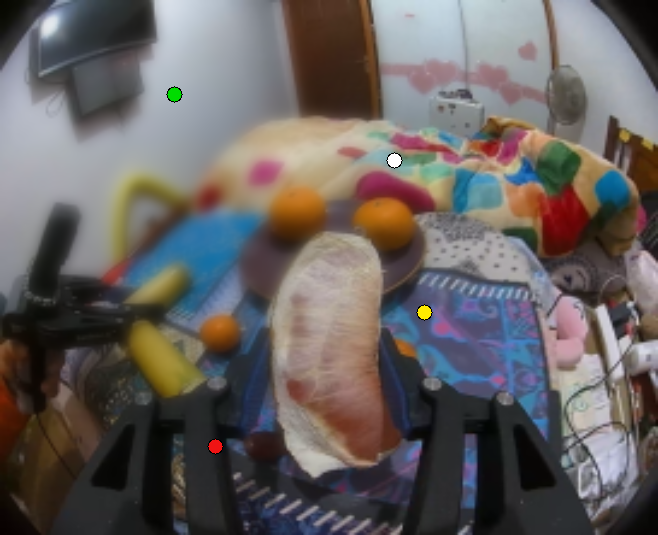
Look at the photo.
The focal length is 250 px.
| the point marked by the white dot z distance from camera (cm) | 54.8 |
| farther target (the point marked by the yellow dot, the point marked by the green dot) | point marked by the green dot |
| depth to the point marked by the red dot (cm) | 4.9 |
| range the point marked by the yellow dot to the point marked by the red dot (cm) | 18.7 |
